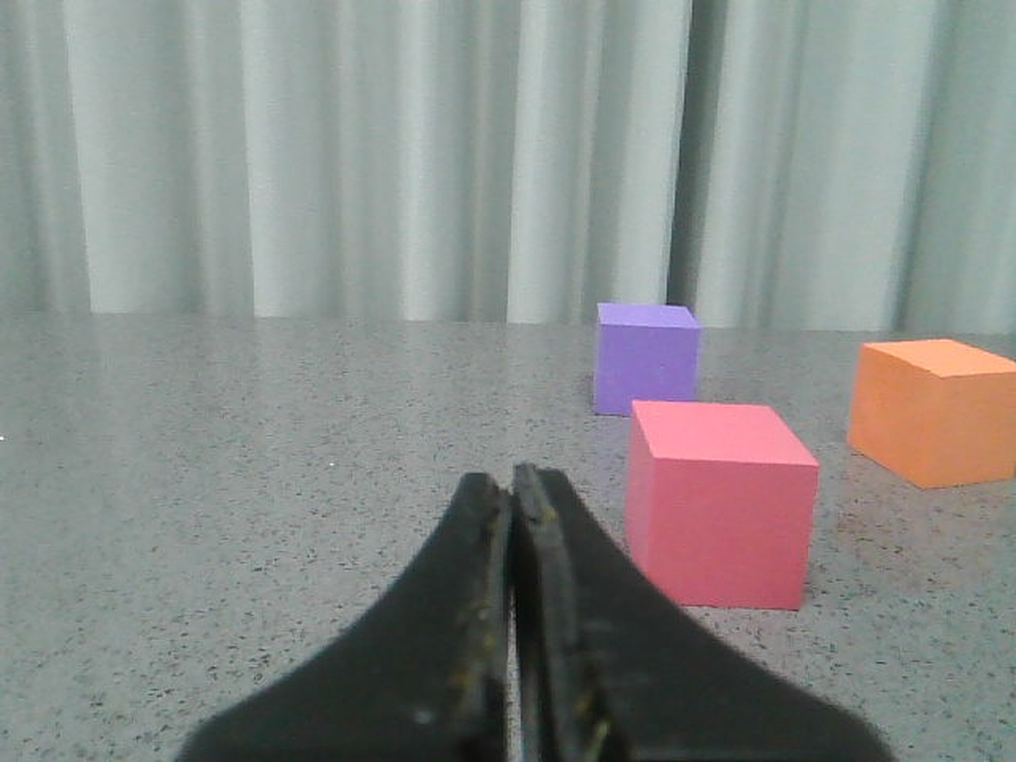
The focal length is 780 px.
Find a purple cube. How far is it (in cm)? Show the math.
Location: (646, 342)
Edge pixels: (597, 358), (696, 362)
Size in pixels = sqrt((696 - 597)^2 + (362 - 358)^2) = 99 px
True size: about 6.0 cm
Distance = focal length * true size / size in pixels = 780 * 6.0 / 99 = 47.3 cm
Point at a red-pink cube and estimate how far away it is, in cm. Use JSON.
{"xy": [721, 477], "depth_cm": 28.4}
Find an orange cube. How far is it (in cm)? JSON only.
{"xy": [932, 413], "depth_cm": 39.7}
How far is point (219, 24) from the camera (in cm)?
66.6
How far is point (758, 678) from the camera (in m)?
0.062
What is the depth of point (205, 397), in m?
0.505
